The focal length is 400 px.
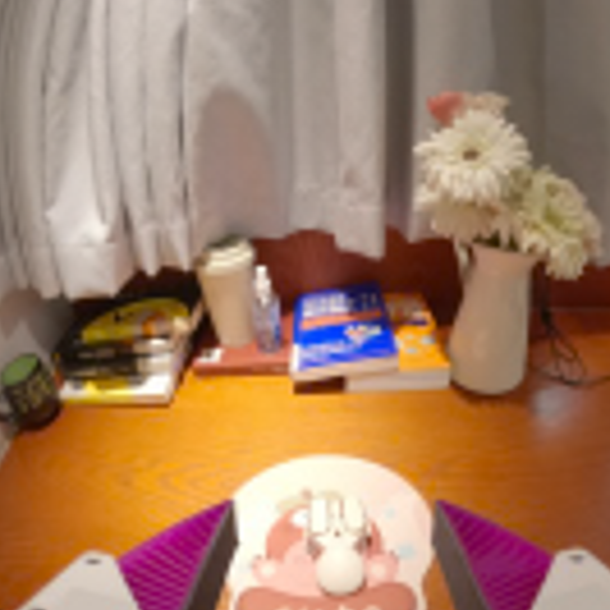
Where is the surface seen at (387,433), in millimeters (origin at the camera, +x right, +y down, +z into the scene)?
(103, 159, 478)

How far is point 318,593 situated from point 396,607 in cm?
7.3

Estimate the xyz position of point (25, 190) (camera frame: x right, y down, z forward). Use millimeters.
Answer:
(-364, -161, 410)

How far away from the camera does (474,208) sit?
15.52 inches

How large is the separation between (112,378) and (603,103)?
852 millimetres

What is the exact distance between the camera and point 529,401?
1.626 feet

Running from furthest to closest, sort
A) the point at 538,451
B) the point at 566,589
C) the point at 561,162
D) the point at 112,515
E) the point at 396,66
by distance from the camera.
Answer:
1. the point at 561,162
2. the point at 396,66
3. the point at 538,451
4. the point at 112,515
5. the point at 566,589

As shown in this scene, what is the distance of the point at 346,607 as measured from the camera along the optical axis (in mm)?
275

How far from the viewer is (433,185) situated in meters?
0.39

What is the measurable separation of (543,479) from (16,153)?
30.80 inches

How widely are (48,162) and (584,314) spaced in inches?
37.75

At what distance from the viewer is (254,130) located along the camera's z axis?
48.8 cm

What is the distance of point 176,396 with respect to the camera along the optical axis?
574 mm

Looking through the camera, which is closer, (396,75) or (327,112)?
(396,75)

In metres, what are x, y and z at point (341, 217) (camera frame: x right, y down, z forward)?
(0.046, -0.113, 0.508)

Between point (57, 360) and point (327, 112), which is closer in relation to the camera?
point (327, 112)

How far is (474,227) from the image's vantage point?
15.94 inches

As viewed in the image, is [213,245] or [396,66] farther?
[213,245]

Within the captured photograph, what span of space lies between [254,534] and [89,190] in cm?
43.8

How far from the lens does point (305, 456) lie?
0.46 metres

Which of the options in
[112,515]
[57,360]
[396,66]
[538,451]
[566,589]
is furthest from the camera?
[57,360]

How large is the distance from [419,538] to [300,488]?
0.472ft

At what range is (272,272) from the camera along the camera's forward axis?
69.8cm
